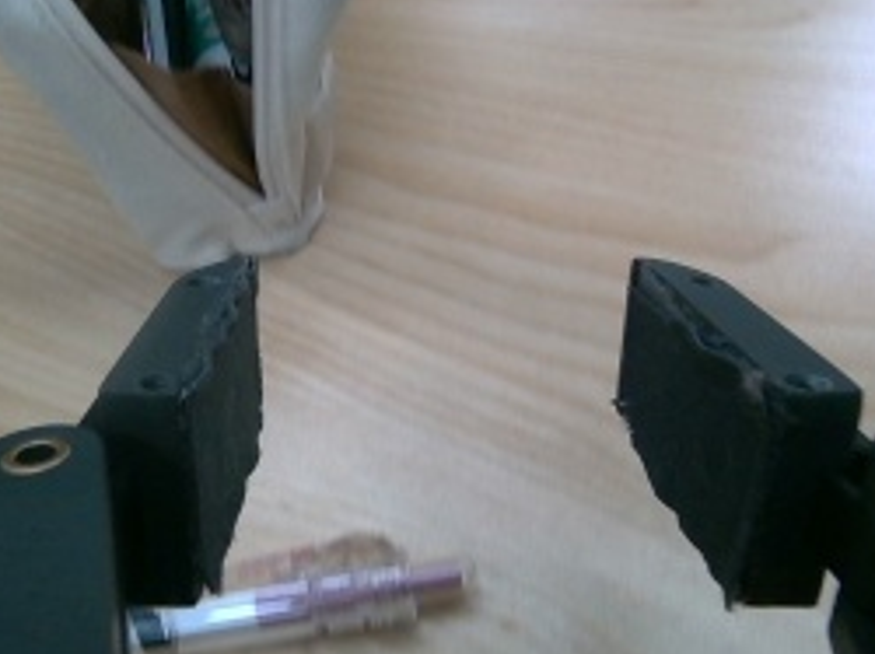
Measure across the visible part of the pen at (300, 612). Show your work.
Physical size: about 1.0 cm
Edge pixels: (296, 578), (304, 637)
Size in the image = sqrt((304 - 296)^2 + (637 - 578)^2) = 60 px
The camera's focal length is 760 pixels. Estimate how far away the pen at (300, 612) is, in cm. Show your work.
Distance = focal length * physical size / size in the image = 760 * 1.0 / 60 = 12.7 cm
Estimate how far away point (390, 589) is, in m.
0.133
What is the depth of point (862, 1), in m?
0.235
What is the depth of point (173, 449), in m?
0.070
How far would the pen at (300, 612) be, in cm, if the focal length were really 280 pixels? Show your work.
Distance = focal length * physical size / size in the image = 280 * 1.0 / 60 = 4.7 cm
